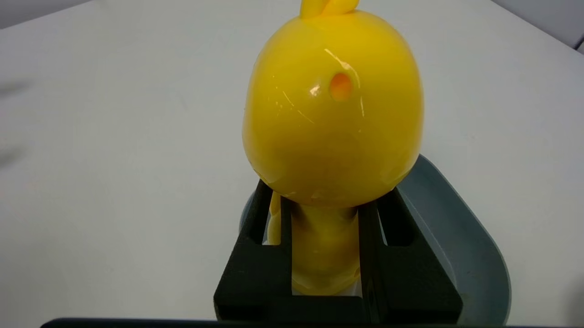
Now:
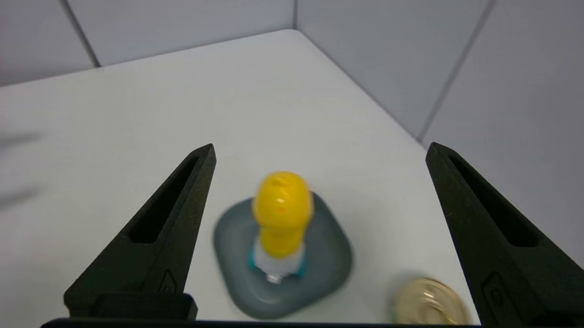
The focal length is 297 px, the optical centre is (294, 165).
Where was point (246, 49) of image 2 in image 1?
out of view
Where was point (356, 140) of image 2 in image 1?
[469, 61]
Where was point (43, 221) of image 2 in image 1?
[29, 188]
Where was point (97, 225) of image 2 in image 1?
[94, 194]
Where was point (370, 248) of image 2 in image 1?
[519, 235]
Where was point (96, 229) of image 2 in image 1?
[93, 199]
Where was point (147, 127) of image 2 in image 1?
[164, 62]
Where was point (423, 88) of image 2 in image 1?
out of view
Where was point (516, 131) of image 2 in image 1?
out of view
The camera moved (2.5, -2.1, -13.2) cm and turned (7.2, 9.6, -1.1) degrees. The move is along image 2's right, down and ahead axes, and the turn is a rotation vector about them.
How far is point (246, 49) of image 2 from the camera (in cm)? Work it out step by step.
In image 1: out of view, so can't triangulate
Depth by eye ≈ 59.7 cm
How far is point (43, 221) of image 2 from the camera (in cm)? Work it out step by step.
In image 1: (29, 188)
Lens distortion: small
Without the rotation = (29, 188) rotated by (-7.2, -9.6, 1.1) degrees = (-85, 228)
Parallax in x = -85 - 43 = -128 px
Pixels from centre = -85 - 294 = -379 px
Depth = (focal length × move right - pixels from centre × move ahead) / parallax = (297 × 2.5 - (-379) × (-13.2)) / (-128) = (742.5 - 5002.8) / (-128) = -4260.3 / (-128) = 33.3 cm
